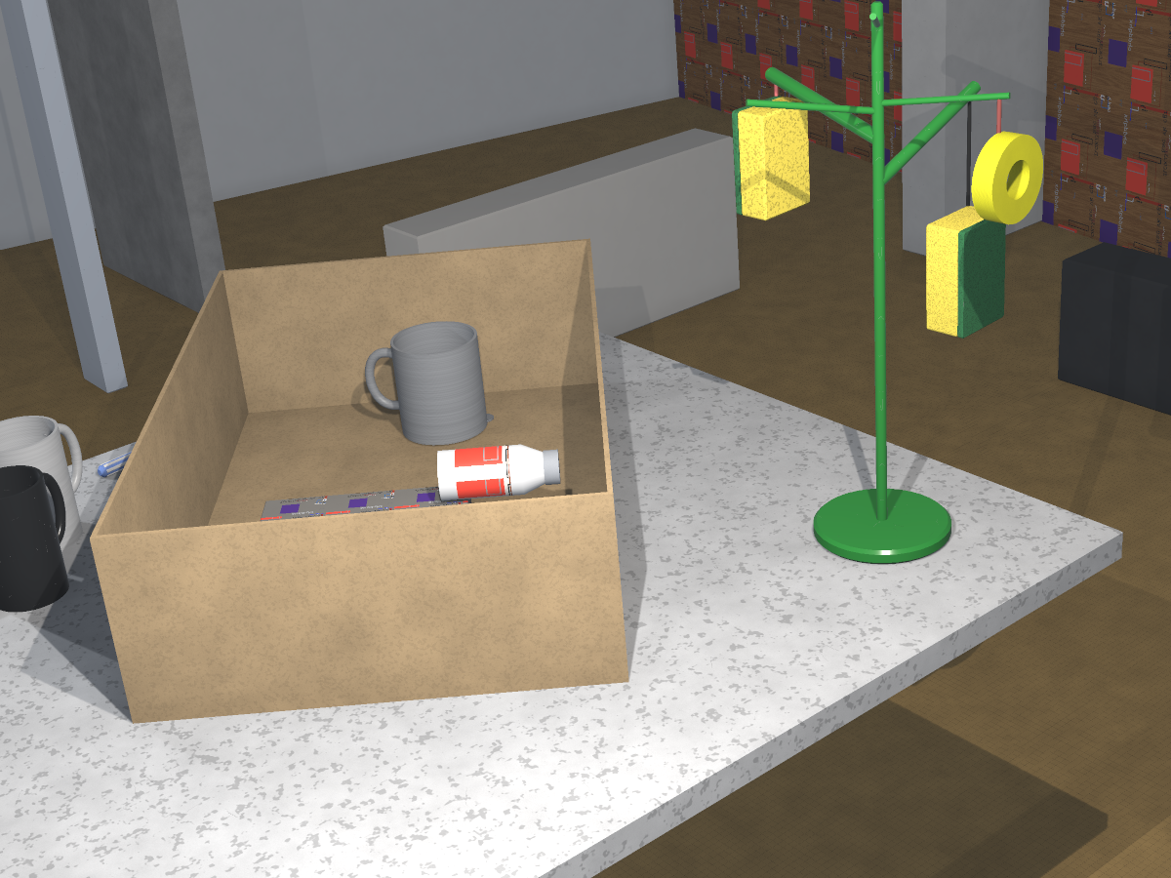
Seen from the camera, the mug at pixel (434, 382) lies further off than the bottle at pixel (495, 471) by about 1 foot.
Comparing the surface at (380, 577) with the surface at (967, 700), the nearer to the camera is the surface at (380, 577).
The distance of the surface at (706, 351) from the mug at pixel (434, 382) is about 6 feet.
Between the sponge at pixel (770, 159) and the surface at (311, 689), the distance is 2 feet.
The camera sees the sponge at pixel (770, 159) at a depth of 5 feet.
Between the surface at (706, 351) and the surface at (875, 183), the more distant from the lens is the surface at (706, 351).
